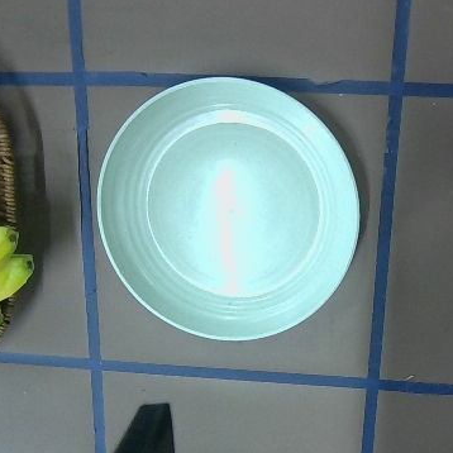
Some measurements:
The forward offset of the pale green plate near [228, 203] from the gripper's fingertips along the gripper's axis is 30.7 centimeters.
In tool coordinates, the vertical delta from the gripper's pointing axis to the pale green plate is 2.8 centimeters up.
